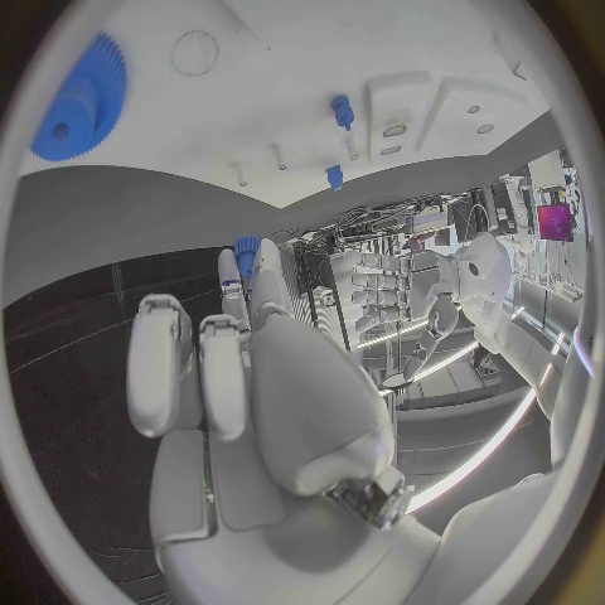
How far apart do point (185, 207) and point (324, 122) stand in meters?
0.133

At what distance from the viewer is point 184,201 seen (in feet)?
0.393

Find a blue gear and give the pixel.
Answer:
(78, 98)

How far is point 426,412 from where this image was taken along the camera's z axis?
226.2 cm

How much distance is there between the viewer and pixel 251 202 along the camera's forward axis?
0.182 m

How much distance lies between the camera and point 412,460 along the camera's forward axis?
1.926 meters

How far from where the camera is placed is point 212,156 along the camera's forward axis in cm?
8.6

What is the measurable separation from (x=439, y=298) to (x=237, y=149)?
277mm

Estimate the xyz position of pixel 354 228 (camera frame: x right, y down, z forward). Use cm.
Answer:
(21.0, -21.2, 56.4)

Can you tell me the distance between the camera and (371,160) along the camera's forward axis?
14.2 centimetres

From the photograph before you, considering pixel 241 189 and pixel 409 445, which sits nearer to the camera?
pixel 241 189

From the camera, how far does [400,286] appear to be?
0.235m

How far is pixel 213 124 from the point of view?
0.063 metres

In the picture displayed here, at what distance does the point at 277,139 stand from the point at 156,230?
0.498 feet

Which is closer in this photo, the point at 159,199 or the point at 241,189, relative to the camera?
the point at 159,199

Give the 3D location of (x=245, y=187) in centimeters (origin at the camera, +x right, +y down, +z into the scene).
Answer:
(-4.8, -8.8, 14.3)

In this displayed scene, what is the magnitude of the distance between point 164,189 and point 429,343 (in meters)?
0.315

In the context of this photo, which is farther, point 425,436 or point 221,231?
point 425,436
